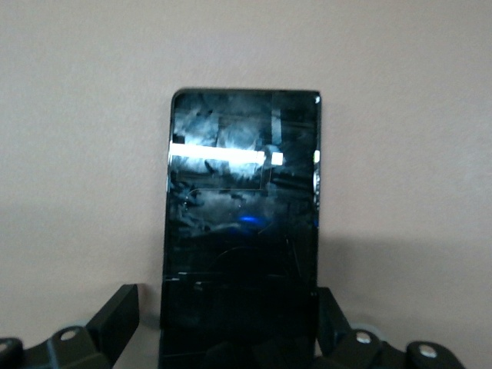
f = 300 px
- How far laterally do the gripper fingers have to travel to be aligned with the phone @ (240, 273)?
- 0.7 cm right
- Using the camera on the wrist, should the hand be nudged up or down to point right at the phone @ (240, 273)?
A: up B: down
- A
- Report the depth value at the phone @ (240, 273).
A: 6.0 cm B: 13.3 cm C: 9.0 cm
- B
